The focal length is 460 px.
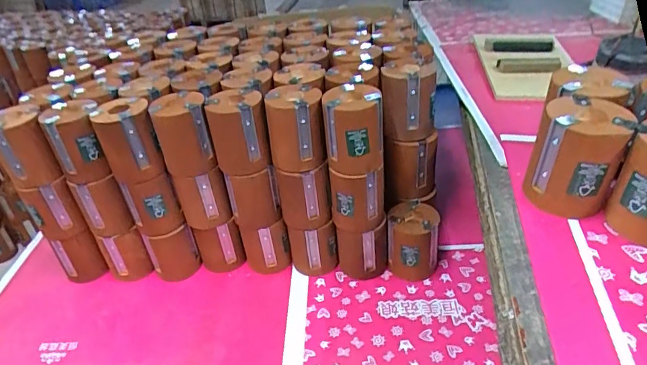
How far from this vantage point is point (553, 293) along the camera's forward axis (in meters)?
0.410

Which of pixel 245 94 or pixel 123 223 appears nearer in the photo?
pixel 245 94

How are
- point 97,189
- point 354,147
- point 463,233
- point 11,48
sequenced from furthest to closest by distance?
1. point 11,48
2. point 463,233
3. point 97,189
4. point 354,147

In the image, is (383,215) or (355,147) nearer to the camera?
(355,147)

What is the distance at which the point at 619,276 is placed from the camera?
1.390ft

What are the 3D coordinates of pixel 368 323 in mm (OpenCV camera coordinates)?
(66, 206, 682)

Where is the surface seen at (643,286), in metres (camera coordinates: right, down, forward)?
(0.282, 0.092, 0.415)

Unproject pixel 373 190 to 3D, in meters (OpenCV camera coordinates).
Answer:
(0.073, 0.011, 0.674)

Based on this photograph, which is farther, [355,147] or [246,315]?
[246,315]

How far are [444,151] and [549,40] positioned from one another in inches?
12.33

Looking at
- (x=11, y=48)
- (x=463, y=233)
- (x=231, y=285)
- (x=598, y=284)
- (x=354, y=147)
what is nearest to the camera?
(x=598, y=284)

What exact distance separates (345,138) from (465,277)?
0.313 metres

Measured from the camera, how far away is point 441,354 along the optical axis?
62.8 cm

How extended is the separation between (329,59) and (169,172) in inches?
12.56

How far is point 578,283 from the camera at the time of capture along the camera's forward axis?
1.367 ft

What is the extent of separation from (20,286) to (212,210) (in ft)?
1.237

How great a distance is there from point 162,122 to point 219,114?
3.37 inches

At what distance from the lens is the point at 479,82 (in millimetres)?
779

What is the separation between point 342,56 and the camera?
2.561 ft

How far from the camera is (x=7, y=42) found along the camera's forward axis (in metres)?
1.529

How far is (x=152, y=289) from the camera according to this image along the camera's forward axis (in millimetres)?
762

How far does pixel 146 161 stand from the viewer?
0.650 m

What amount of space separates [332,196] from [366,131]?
120mm
